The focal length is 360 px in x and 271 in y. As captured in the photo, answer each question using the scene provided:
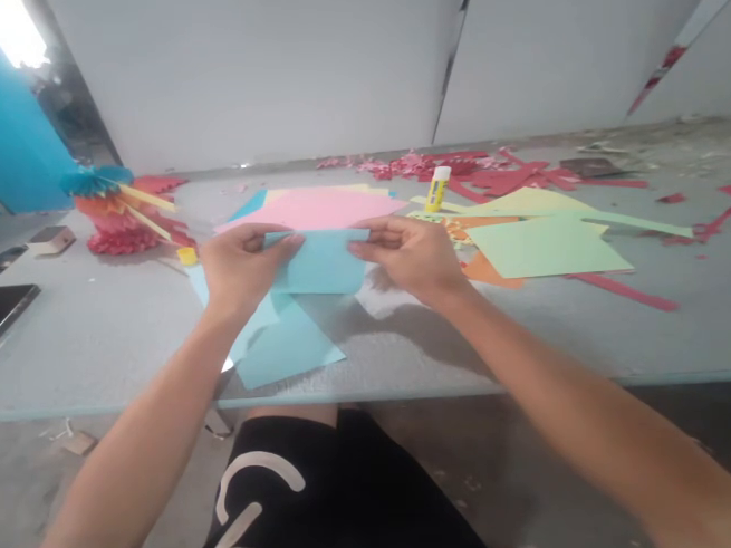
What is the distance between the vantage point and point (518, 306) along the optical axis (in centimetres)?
44.8

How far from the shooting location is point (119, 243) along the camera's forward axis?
20.82 inches

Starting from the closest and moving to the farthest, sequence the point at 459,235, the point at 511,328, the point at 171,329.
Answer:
the point at 511,328 → the point at 171,329 → the point at 459,235

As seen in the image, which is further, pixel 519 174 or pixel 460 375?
pixel 519 174

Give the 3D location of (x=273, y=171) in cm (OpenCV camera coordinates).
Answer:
(-23.4, -34.3, 90.4)

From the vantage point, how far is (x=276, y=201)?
0.731 metres

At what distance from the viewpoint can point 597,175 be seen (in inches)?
33.72

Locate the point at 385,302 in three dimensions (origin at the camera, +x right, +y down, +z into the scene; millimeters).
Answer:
(21, 46, 444)

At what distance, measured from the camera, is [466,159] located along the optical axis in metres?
0.949

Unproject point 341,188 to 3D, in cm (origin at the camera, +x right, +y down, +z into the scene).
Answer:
(-5.7, -24.3, 80.5)

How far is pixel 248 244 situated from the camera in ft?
1.094

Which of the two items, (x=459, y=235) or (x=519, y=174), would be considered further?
(x=519, y=174)

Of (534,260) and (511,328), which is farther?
(534,260)

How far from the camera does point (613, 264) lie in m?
0.540

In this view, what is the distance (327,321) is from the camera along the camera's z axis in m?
0.403

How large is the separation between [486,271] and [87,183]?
601 millimetres

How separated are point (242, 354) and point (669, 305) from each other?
0.465 metres

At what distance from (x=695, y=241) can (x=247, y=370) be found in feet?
2.090

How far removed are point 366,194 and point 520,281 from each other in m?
0.404

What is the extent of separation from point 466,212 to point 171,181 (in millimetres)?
698

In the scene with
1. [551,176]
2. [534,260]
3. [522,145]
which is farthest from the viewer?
[522,145]

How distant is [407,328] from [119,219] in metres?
0.470

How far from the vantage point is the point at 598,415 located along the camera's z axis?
0.961ft
